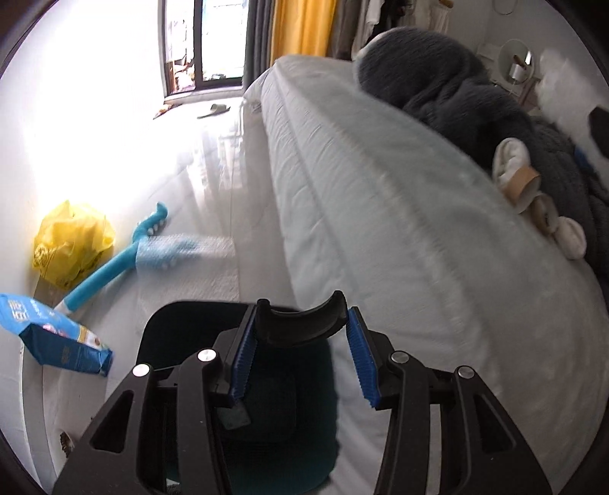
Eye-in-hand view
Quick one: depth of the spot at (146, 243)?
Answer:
0.573 metres
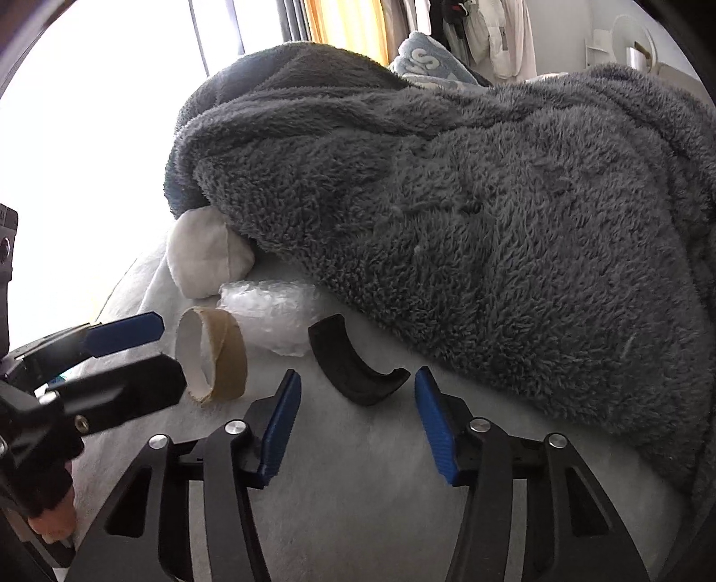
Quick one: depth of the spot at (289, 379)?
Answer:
0.105 metres
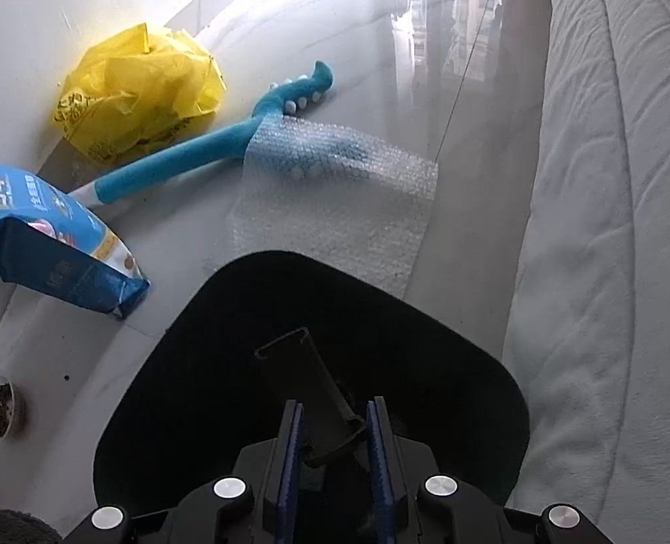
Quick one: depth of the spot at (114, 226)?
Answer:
0.662 metres
